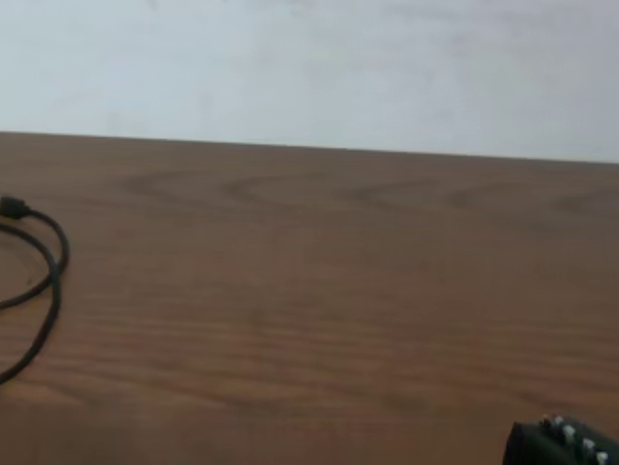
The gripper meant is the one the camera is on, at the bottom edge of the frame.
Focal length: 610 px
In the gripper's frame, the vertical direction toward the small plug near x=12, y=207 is down.
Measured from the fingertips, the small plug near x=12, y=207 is 0.41 m away.
